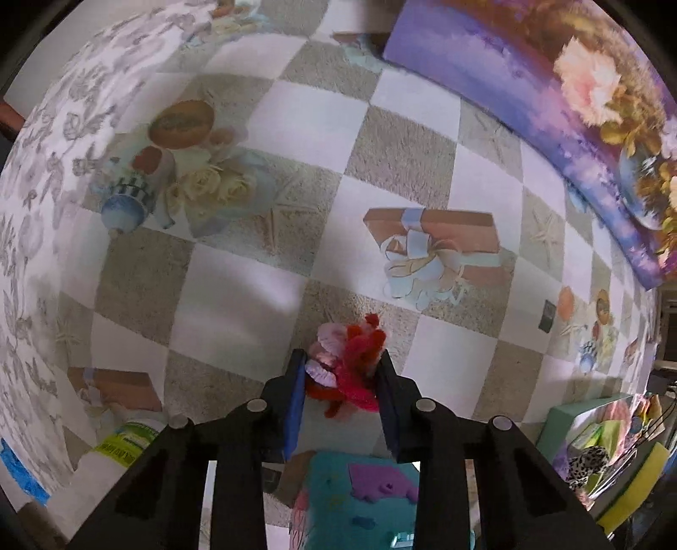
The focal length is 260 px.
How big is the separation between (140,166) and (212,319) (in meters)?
0.11

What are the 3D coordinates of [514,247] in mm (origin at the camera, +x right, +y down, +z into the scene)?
(127, -31, 153)

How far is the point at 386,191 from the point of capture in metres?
0.14

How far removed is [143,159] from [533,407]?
351 mm

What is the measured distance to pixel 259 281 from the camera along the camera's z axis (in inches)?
5.12

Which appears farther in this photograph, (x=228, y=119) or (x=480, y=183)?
(x=480, y=183)

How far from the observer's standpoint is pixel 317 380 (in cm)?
10.8

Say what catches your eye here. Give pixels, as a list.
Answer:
- box (563, 427)

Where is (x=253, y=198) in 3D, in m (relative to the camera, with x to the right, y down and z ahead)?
(-0.045, -0.050, 0.129)

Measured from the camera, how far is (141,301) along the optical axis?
0.12 m

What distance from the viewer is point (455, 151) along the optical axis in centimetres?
14.7

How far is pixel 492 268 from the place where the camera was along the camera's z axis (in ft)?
0.49

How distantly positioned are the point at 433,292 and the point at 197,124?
18.1cm

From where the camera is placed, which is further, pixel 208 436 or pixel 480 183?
pixel 480 183

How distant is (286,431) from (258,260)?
88 mm

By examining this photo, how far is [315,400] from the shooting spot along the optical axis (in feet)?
0.44

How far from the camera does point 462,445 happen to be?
55 millimetres

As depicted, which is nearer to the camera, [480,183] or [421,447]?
[421,447]
